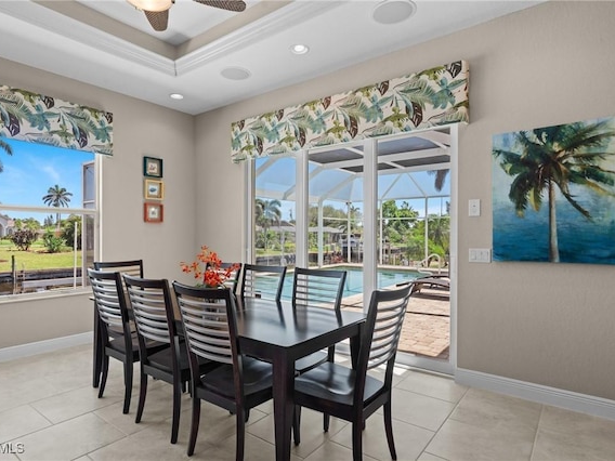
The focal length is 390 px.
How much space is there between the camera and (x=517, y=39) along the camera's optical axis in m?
2.96

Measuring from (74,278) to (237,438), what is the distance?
321cm

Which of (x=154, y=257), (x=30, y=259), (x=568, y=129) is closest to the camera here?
(x=568, y=129)

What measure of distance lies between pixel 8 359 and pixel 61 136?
2.23 metres

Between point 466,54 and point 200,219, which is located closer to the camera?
point 466,54

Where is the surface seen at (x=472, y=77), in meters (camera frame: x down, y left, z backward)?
(-1.23, -1.32, -3.15)

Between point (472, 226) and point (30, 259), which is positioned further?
point (30, 259)

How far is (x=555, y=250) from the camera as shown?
2779mm

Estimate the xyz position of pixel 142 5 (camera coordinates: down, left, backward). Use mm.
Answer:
(-1342, 988, -2289)

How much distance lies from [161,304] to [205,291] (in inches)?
20.8

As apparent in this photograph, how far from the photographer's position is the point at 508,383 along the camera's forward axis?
117 inches

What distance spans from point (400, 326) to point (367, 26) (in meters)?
2.38

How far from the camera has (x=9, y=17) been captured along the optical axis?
9.42ft

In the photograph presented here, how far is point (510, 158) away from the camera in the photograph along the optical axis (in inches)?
117

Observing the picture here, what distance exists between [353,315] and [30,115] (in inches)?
142

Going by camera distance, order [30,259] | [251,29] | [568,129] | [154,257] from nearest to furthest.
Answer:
[568,129] < [251,29] < [30,259] < [154,257]

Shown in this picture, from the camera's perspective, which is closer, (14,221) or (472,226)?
(472,226)

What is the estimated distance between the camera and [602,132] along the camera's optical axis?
8.58 ft

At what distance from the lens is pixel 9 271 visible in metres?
3.71

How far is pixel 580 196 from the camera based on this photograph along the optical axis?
8.79ft

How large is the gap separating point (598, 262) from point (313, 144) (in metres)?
2.59

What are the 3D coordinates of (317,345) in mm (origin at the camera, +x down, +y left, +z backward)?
(593, -51, -1997)

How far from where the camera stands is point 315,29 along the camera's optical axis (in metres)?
3.13
